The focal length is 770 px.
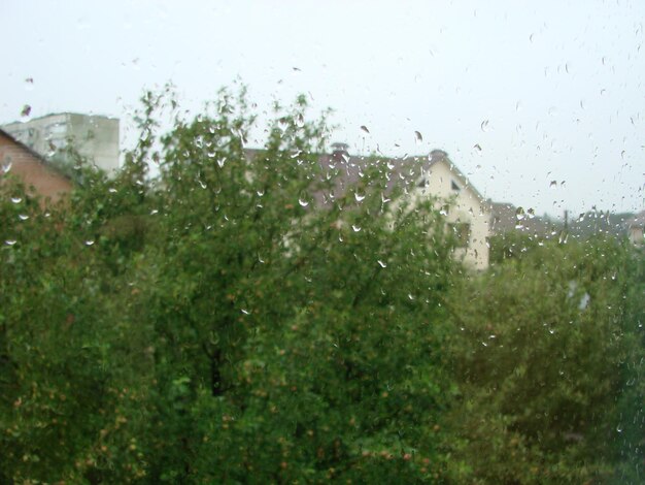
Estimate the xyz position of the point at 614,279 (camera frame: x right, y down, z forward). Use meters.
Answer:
(1.44, 0.18, 3.81)

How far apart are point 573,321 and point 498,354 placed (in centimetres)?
56

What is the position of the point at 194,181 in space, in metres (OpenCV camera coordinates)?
(-0.61, -0.29, 3.64)

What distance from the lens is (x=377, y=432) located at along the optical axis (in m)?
3.74

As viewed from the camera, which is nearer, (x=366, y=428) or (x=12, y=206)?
(x=12, y=206)

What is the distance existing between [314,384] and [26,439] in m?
1.26

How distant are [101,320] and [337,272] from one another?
126cm

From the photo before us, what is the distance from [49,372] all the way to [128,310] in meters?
0.36

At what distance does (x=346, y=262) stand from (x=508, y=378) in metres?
1.72

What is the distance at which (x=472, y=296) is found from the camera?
430cm

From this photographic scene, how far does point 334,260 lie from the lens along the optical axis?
372 cm

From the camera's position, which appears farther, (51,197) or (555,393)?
(555,393)

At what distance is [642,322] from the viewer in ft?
12.5

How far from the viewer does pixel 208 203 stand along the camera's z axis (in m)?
3.69

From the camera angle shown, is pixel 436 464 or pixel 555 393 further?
pixel 555 393

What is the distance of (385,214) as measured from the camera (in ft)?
13.1

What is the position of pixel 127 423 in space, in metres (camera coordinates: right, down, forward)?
(-0.71, 0.66, 2.81)

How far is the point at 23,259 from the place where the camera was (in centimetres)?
298

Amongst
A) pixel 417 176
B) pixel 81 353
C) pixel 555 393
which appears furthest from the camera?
pixel 555 393

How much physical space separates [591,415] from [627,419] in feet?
3.07

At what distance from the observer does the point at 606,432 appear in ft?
14.6

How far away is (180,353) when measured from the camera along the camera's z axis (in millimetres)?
3334

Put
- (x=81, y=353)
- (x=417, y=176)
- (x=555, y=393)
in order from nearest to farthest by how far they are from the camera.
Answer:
(x=81, y=353) < (x=417, y=176) < (x=555, y=393)
